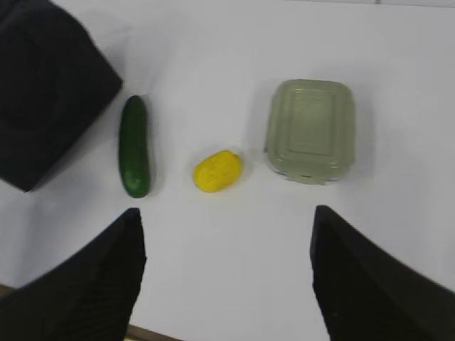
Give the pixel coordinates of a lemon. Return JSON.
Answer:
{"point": [218, 171]}
